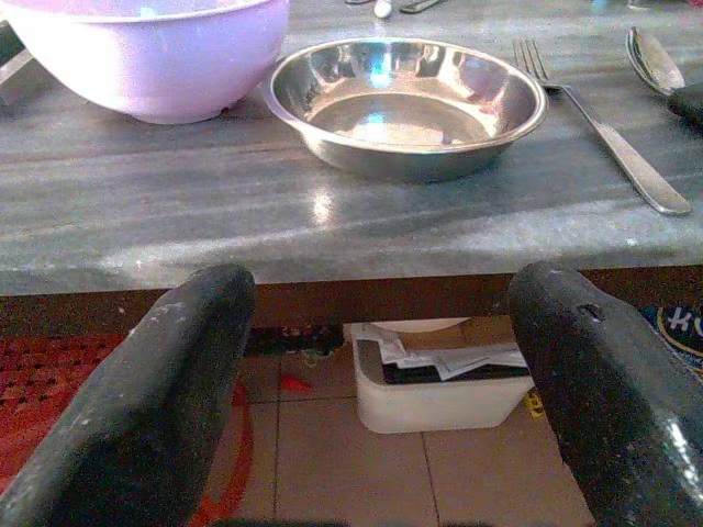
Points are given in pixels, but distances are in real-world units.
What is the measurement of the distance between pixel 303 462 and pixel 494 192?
72.6cm

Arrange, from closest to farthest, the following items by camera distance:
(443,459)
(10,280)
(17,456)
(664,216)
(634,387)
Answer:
(634,387), (10,280), (664,216), (17,456), (443,459)

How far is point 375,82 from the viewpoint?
0.879 ft

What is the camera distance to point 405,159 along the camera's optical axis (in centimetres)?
18.7

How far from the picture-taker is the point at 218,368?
7.8 centimetres

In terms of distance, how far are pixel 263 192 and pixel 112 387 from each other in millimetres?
158

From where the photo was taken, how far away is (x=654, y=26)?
16.51 inches

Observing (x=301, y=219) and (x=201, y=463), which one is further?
(x=301, y=219)

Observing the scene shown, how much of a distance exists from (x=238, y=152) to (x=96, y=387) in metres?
0.190

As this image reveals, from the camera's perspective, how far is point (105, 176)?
21.7 cm

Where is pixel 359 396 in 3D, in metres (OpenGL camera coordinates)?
(0.010, -0.232, -0.784)

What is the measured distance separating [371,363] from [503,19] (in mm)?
497

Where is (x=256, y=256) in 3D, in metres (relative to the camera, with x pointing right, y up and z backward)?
(-0.040, 0.004, -0.181)

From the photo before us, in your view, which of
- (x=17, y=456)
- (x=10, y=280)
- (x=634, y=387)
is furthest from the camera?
(x=17, y=456)

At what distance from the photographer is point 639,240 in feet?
0.640

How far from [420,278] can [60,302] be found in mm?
149

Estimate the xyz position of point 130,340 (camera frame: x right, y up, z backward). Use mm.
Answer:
(-34, -12, -68)

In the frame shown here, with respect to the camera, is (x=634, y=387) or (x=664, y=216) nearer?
(x=634, y=387)

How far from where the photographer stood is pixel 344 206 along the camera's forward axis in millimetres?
203

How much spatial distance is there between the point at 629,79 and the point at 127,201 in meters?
0.342

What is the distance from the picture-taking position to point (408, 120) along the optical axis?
25.7 cm

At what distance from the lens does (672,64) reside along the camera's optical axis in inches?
12.69

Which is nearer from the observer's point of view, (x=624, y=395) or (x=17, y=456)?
(x=624, y=395)
